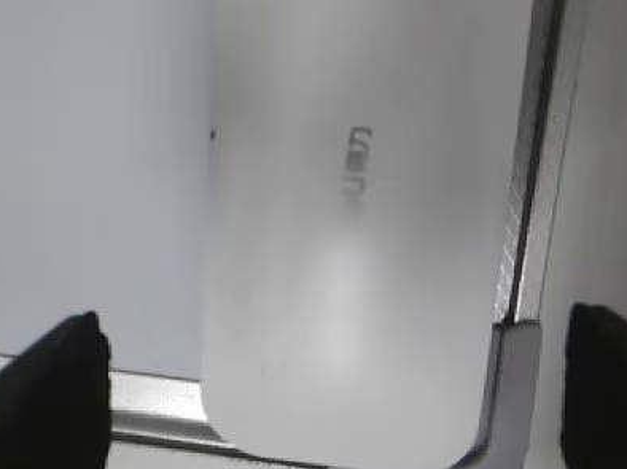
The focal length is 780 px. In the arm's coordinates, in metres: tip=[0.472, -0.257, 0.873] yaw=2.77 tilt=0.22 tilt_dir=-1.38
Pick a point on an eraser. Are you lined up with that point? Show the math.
Eraser: at (360, 148)
Spot straight below the gripper: (355, 259)
Error right in the picture: about 0.000 m
Error up in the picture: about 0.025 m
Picture right, in the arm's axes = (cos(yaw), sin(yaw)) = (cos(2.77), sin(2.77)) = (-0.932, 0.363)
Picture up, in the arm's axes = (-sin(yaw), cos(yaw)) = (-0.363, -0.932)
Move = error right * picture right + error up * picture up = 0.000 * (-0.932, 0.363) + 0.025 * (-0.363, -0.932) = (-0.009, -0.023) m
Goal = tip + move = (0.472, -0.257) + (-0.009, -0.023) = (0.463, -0.280) m
Length of the move = sqrt((-0.009)^2 + (-0.023)^2) = 0.025 m
Lined up (within 0.02 m)? 0.025 >= 0.02, so no
